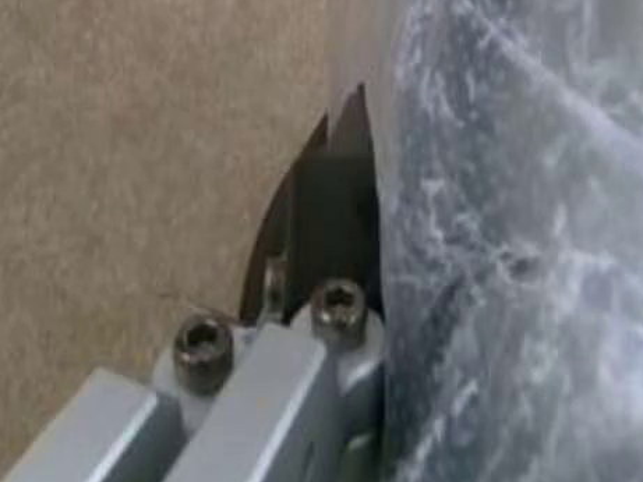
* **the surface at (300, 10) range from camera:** 46 centimetres
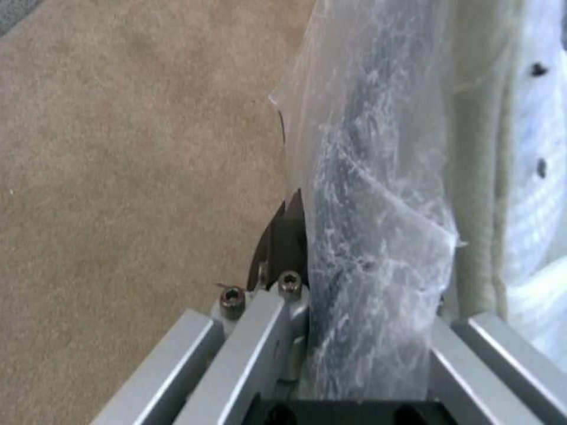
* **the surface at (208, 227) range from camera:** 45 centimetres
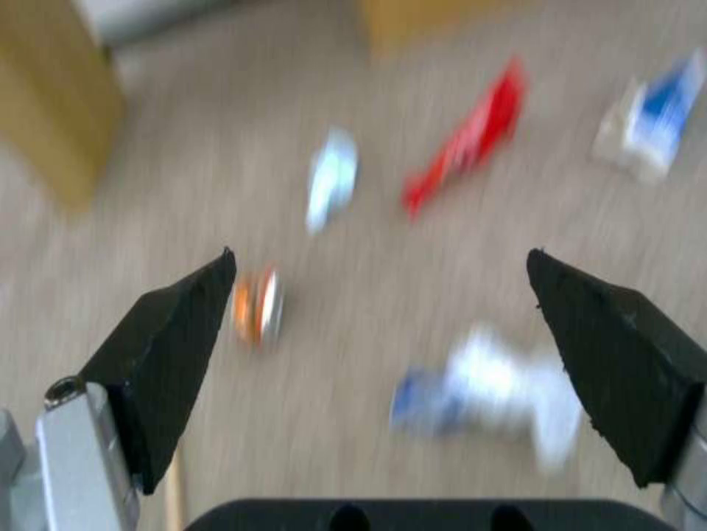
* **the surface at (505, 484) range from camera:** 34 centimetres
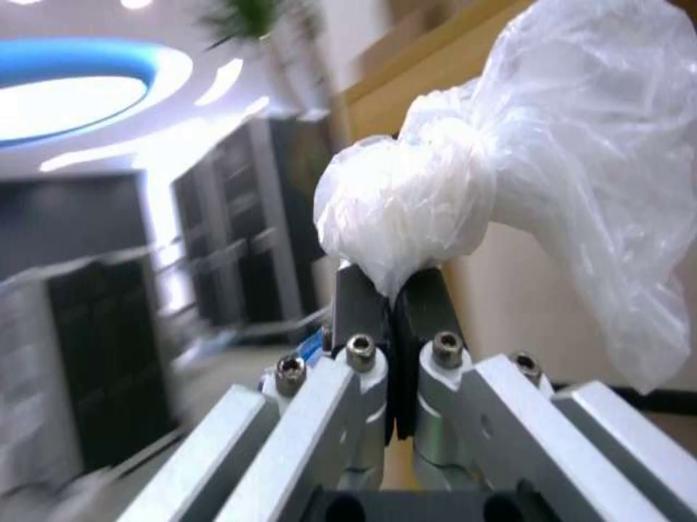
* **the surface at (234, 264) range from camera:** 281 centimetres
